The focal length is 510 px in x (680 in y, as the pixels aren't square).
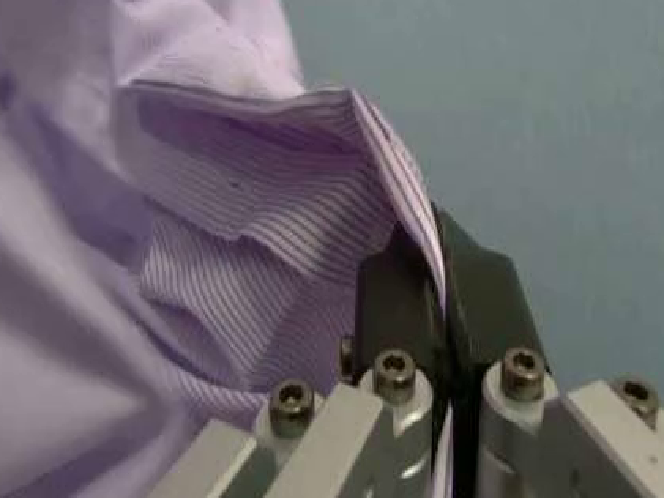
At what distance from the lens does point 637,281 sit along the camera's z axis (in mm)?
382

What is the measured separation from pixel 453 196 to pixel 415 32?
0.370 feet

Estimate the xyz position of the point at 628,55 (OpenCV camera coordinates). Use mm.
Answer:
(221, -108, 362)

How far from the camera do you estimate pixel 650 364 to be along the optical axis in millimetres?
386

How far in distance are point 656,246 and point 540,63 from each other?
140 mm

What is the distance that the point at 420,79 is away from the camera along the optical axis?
44.8cm

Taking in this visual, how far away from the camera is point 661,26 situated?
13.77 inches

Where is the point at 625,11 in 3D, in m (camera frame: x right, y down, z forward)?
(0.217, -0.132, 0.359)

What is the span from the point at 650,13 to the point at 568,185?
0.358 feet

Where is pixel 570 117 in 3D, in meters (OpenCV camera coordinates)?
(0.188, -0.078, 0.389)

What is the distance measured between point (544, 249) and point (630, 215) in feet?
0.223

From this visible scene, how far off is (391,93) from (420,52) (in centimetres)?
3.8

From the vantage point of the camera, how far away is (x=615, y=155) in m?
0.376

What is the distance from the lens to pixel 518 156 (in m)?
0.415

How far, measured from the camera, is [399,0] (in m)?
0.445

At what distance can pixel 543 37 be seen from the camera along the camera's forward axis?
1.277ft

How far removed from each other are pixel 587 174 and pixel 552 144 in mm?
32

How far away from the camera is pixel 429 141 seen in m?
0.453
